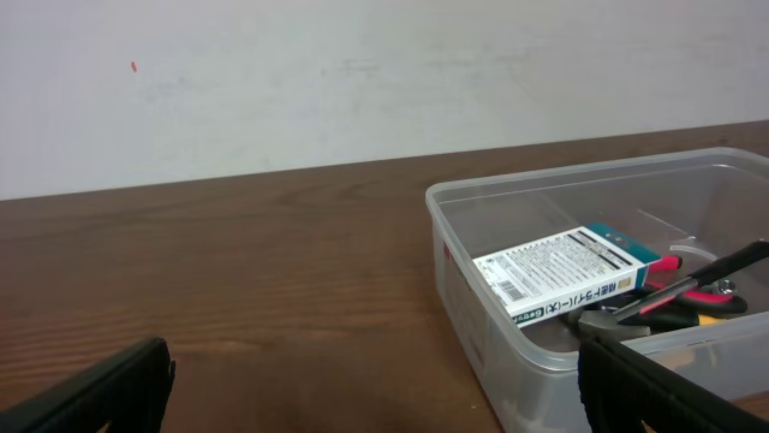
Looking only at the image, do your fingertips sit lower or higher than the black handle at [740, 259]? Lower.
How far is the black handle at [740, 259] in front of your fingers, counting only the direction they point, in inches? Around 7 inches.
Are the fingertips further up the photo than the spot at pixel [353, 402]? Yes.
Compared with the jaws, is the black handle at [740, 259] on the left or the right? Right.
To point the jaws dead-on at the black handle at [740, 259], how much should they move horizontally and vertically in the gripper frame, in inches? 11 inches to the right and 4 inches down.
